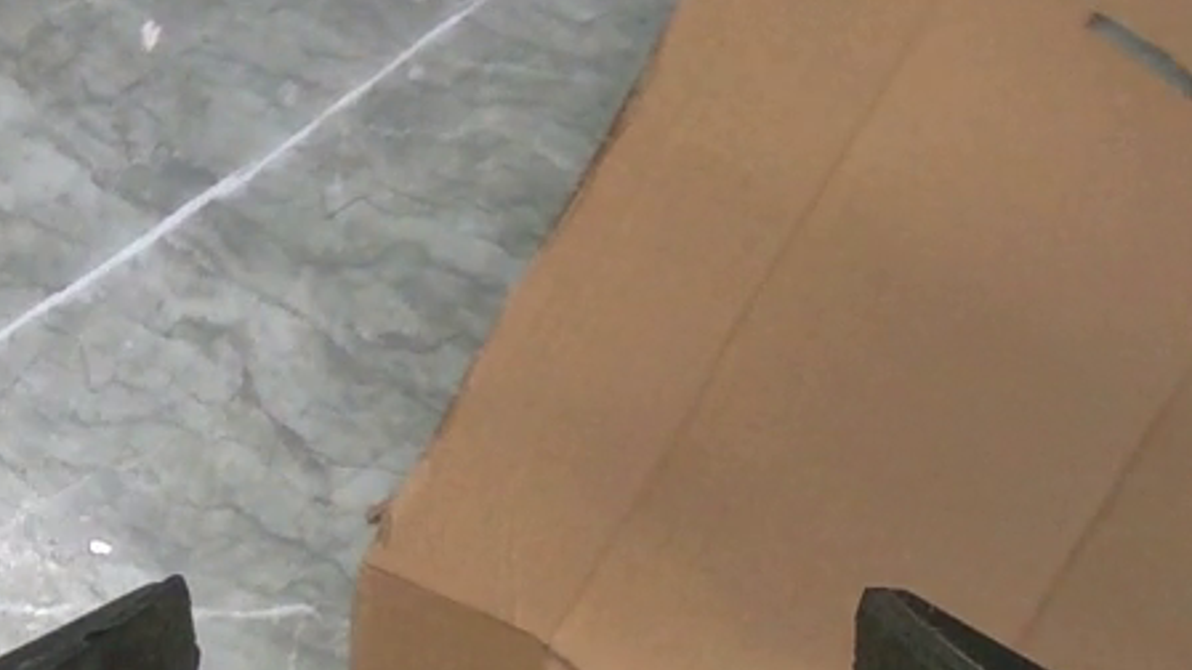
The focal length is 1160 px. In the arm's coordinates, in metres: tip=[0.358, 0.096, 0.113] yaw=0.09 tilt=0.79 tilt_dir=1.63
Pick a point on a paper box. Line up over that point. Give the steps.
Paper box: at (975, 333)
Going straight down, the gripper lands at: (529, 516)
Gap right in the image ≈ 0.097 m
Gap up in the image ≈ 0.040 m
Image right, in the arm's axes = (cos(yaw), sin(yaw)) = (cos(0.09), sin(0.09)) = (0.996, 0.090)
Image up, in the arm's axes = (-sin(yaw), cos(yaw)) = (-0.090, 0.996)
Move = gap right · image right + gap up · image up = 0.097 · (0.996, 0.090) + 0.040 · (-0.090, 0.996) = (0.093, 0.049) m
Goal = tip + move = (0.358, 0.096) + (0.093, 0.049) = (0.451, 0.145) m
Length of the move = √(0.093² + 0.049²) = 0.105 m
Lined up to begin with (within 0.02 m)? 0.105 ≥ 0.02, so no
